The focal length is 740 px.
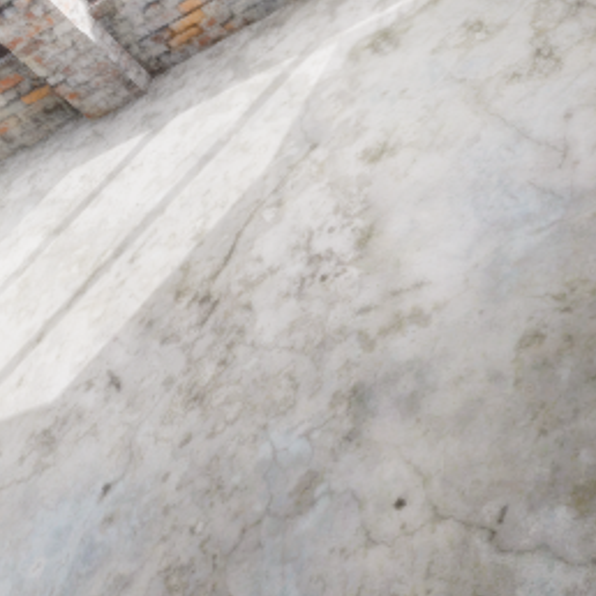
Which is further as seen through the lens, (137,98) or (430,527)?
(137,98)

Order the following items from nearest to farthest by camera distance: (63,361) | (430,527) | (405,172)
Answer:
1. (430,527)
2. (405,172)
3. (63,361)

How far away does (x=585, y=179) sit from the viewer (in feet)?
8.91

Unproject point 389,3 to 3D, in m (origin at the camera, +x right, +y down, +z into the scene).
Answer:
(0.58, -1.86, 4.44)

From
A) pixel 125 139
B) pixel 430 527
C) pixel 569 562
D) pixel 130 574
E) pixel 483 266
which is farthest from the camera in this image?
pixel 125 139

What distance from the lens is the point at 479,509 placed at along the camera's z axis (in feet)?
7.58

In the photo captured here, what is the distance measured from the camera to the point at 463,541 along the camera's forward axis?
229 centimetres

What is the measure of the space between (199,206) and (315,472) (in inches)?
82.2

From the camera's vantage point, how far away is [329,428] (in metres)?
2.88

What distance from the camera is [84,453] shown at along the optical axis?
376cm

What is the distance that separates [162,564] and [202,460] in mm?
400

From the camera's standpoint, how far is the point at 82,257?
495 centimetres

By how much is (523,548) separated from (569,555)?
141 mm

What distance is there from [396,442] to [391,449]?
28 mm

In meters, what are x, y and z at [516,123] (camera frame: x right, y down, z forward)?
(0.98, -0.78, 3.13)

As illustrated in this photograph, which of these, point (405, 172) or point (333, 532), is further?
point (405, 172)

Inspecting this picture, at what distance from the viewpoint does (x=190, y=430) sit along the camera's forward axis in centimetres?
337

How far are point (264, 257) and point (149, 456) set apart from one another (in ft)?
3.40

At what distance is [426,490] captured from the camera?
247 cm

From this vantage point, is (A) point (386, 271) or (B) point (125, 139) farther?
(B) point (125, 139)

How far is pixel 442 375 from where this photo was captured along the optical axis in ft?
8.75

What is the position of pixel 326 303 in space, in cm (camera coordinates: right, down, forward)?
(15, 1, 327)

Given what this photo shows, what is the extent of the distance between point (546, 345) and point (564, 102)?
1193mm
